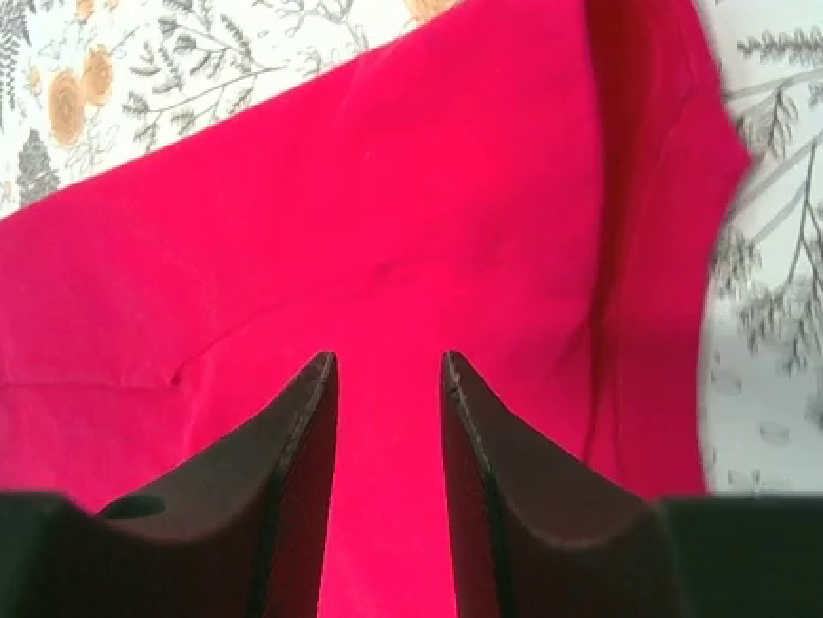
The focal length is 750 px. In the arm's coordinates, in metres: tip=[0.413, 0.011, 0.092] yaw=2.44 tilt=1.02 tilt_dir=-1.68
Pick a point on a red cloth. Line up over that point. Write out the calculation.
Red cloth: at (500, 189)
Spot straight below the gripper: (562, 328)
Gap right in the image ≈ -0.019 m
Gap up in the image ≈ 0.036 m
Image right, in the arm's axes = (cos(yaw), sin(yaw)) = (cos(2.44), sin(2.44)) = (-0.764, 0.645)
Image up, in the arm's axes = (-sin(yaw), cos(yaw)) = (-0.645, -0.764)
Move = gap right · image right + gap up · image up = -0.019 · (-0.764, 0.645) + 0.036 · (-0.645, -0.764) = (-0.009, -0.040) m
Target = tip + move = (0.413, 0.011) + (-0.009, -0.040) = (0.404, -0.029) m
Distance to move = √((-0.009)² + (-0.040)²) = 0.041 m
Lined up to begin with (within 0.02 m)? 0.041 ≥ 0.02, so no
